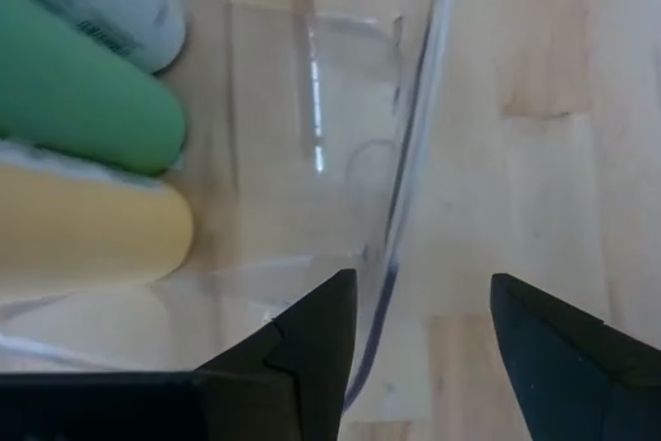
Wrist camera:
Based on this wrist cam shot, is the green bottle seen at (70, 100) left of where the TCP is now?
Yes
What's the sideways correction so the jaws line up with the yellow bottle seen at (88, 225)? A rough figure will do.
106 mm to the left
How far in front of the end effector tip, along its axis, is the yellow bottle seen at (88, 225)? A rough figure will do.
24 mm
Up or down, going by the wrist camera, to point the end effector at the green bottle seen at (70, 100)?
Up
